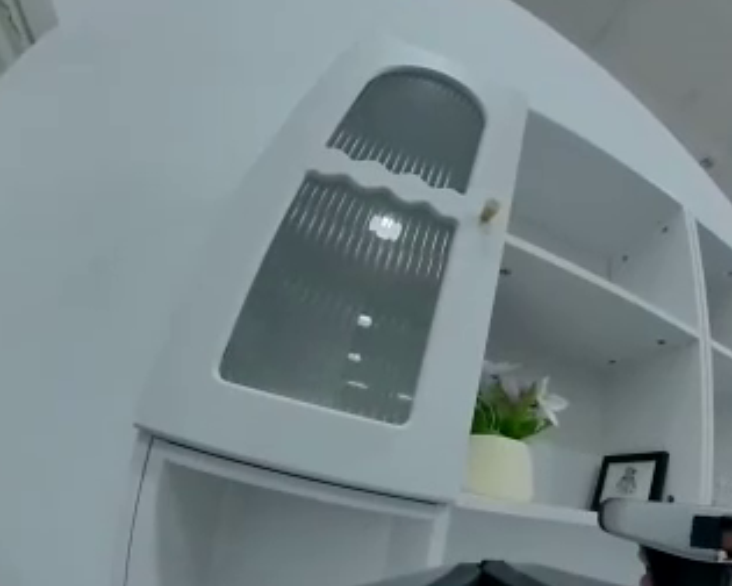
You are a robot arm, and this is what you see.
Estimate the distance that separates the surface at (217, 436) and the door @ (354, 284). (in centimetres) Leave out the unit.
18.8
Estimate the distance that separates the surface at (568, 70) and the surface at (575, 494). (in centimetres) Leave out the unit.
150.7
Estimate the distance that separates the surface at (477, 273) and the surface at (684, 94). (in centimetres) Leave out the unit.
503.0
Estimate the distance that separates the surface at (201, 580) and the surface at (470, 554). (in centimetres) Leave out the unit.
41.4
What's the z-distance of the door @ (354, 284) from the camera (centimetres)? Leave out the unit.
36.5
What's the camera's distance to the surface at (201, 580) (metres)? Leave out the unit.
0.378
